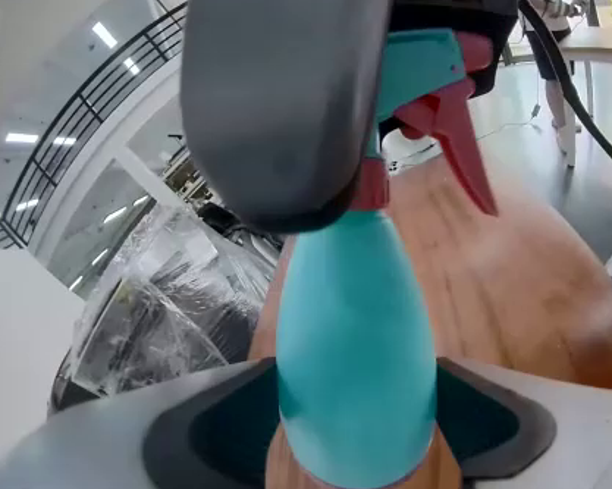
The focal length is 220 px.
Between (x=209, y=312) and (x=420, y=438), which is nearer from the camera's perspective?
(x=420, y=438)

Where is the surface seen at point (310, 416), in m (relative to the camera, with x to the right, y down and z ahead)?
(-0.001, 0.060, 0.067)

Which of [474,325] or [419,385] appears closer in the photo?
[419,385]

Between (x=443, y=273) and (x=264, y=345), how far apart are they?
13.69 inches

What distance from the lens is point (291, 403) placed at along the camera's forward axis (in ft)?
0.235

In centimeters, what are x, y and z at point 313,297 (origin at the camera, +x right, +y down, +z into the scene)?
(0.2, 1.7, 6.9)

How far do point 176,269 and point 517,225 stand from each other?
682mm

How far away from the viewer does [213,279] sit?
0.587 m

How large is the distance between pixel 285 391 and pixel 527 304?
0.883ft

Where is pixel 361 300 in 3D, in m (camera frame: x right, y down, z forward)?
(0.016, 0.017, 0.062)

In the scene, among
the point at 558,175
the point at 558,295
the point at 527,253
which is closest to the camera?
the point at 558,295

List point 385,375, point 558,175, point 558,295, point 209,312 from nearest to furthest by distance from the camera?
point 385,375 < point 558,295 < point 209,312 < point 558,175

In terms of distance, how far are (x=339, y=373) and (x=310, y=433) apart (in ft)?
0.107

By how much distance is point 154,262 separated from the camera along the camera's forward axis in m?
0.469

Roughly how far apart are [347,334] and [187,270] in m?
0.571

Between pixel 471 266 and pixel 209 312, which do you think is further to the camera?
pixel 209 312

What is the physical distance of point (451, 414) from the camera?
0.054m

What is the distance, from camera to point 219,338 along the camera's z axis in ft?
1.856

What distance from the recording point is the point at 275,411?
76 mm

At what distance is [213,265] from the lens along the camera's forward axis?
61.5 centimetres

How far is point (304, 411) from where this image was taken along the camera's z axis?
2.67 inches

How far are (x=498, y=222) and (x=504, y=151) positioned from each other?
162.6 cm

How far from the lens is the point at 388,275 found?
63mm
